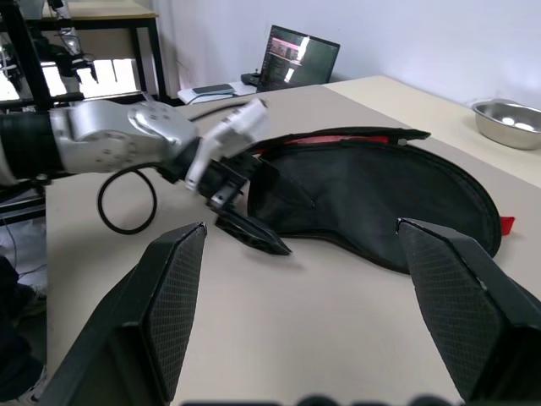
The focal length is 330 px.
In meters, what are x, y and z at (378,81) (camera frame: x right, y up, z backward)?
(0.290, 0.314, -0.860)

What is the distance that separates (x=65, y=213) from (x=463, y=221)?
433 millimetres

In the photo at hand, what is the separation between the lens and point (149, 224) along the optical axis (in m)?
0.355

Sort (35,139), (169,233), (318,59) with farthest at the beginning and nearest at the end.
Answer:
1. (318,59)
2. (35,139)
3. (169,233)

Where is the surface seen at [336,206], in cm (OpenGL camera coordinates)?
(7.5, -0.4, -35.9)

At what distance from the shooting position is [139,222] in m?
0.358

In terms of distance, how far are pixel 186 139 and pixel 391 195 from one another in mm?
228

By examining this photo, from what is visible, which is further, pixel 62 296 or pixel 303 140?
pixel 303 140

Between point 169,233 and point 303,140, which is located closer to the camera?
point 169,233

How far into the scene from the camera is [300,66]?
1028 millimetres

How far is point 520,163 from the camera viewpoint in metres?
0.527

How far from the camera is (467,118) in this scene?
2.248 feet

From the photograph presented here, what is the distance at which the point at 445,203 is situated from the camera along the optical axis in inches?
14.54

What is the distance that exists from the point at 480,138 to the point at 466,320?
657 mm

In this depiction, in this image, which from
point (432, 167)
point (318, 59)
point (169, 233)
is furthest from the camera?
point (318, 59)

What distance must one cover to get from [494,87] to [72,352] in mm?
863

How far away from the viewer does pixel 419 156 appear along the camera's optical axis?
411 mm

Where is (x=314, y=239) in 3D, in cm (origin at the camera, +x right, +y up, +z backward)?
(5.1, -4.0, -35.7)

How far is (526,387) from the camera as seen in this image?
0.199 feet

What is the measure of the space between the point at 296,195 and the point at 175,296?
0.954 ft

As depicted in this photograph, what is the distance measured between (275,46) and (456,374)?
1201 mm

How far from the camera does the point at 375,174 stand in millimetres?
386
